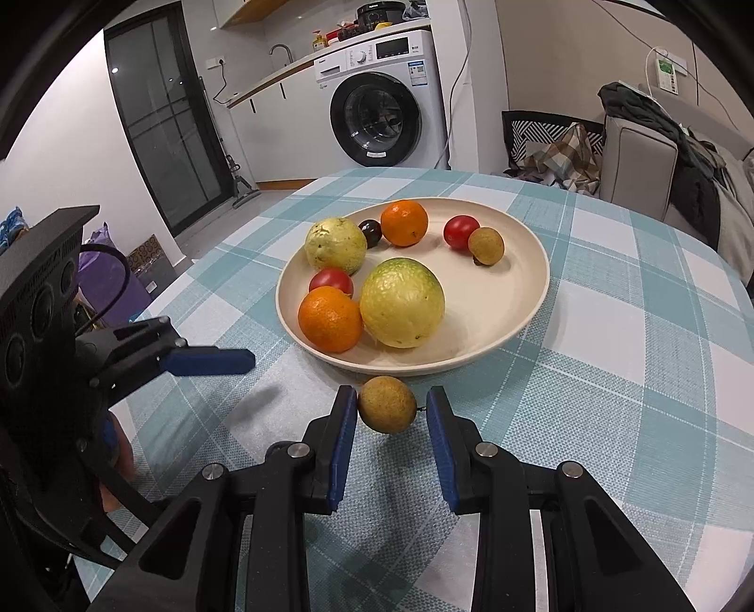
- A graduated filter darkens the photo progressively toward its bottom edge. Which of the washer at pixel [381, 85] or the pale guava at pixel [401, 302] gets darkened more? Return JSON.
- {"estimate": "the pale guava"}
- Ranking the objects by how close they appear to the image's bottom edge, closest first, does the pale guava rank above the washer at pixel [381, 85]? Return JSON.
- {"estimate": "yes"}
